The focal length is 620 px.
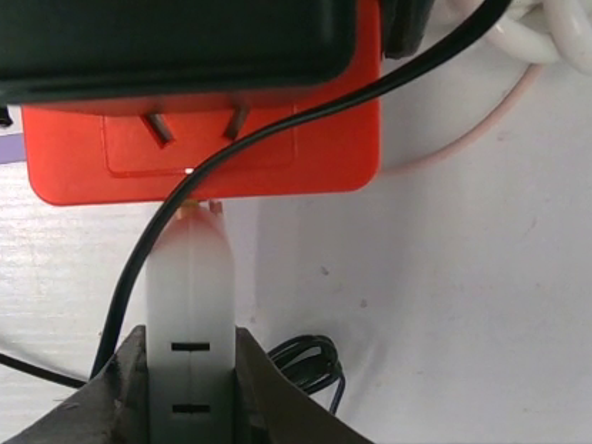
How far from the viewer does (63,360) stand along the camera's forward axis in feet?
0.660

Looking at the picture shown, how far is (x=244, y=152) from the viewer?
10.3 centimetres

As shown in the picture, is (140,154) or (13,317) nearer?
(140,154)

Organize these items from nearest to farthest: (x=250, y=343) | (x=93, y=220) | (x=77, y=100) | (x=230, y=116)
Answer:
(x=77, y=100) < (x=230, y=116) < (x=250, y=343) < (x=93, y=220)

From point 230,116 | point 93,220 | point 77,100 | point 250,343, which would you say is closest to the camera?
point 77,100

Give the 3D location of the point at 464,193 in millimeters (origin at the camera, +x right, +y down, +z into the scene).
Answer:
(51, -8, 201)

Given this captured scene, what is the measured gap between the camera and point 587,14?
193mm

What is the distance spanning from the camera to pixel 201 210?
119 millimetres

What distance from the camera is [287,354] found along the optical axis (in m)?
0.202

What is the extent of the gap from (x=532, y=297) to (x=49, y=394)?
0.541 ft

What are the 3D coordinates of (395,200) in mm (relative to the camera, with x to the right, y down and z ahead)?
(30, -6, 200)

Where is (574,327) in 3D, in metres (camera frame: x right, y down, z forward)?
(0.088, 0.035, 0.211)

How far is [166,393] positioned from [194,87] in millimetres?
75

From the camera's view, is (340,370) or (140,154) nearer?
(140,154)

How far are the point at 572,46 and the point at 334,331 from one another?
0.109m

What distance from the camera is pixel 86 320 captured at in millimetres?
199

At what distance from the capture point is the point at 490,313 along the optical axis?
0.209 meters

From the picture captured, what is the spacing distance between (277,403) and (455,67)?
0.133m

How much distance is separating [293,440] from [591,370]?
16.7 centimetres

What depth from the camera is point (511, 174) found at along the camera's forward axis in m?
0.201

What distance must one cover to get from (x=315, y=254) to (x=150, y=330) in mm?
92

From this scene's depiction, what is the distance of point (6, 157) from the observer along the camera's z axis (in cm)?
15.4

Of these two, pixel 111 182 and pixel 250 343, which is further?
pixel 250 343
